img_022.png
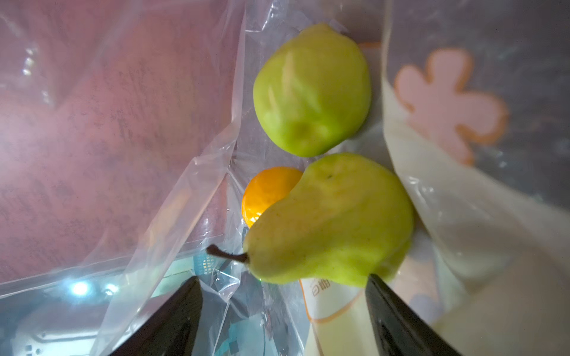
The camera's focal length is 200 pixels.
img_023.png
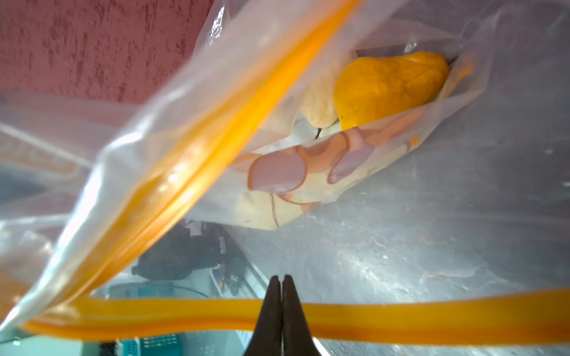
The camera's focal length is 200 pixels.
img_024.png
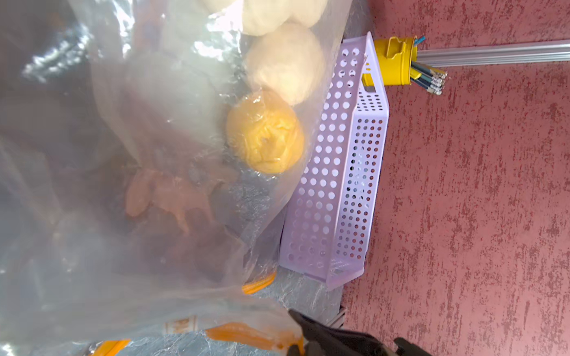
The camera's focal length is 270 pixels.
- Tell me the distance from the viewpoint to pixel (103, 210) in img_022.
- Roughly 487 mm from the viewpoint.
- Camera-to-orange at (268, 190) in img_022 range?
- About 170 mm from the camera.
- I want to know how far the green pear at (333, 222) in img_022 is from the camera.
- Around 105 mm.
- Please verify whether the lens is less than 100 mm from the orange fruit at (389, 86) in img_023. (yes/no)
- No
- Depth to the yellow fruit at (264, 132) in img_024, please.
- It's roughly 246 mm from the lens.
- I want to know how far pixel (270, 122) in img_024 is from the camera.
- Estimated at 246 mm.
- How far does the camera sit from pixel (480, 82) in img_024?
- It's roughly 751 mm from the lens.
